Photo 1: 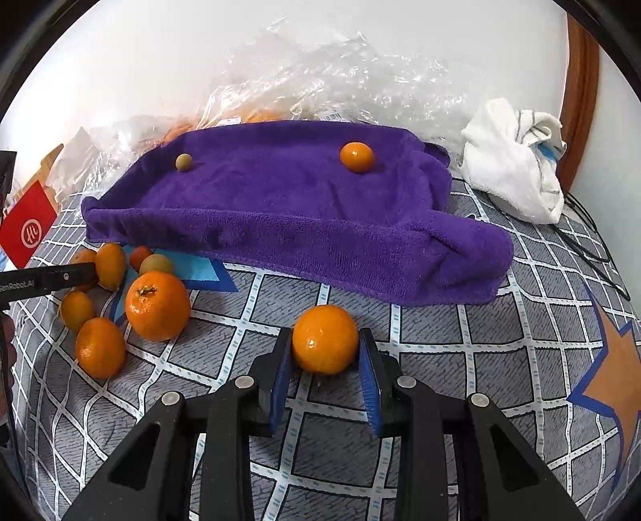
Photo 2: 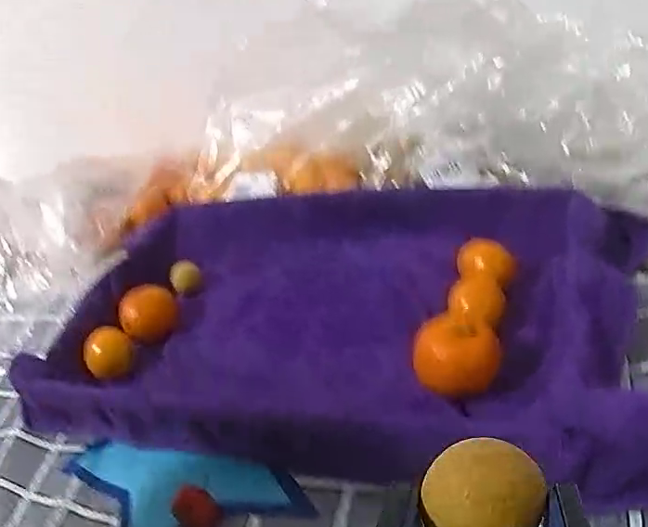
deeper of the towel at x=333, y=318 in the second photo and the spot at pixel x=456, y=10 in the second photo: the spot at pixel x=456, y=10 in the second photo
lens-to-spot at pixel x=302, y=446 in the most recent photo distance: 25.5 centimetres
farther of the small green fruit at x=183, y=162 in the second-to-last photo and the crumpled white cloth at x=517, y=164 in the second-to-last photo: the small green fruit
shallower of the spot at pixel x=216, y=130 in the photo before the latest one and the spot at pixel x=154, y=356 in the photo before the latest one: the spot at pixel x=154, y=356 in the photo before the latest one
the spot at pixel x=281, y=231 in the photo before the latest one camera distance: 13.8 centimetres
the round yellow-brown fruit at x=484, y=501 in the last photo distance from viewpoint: 9.9 centimetres
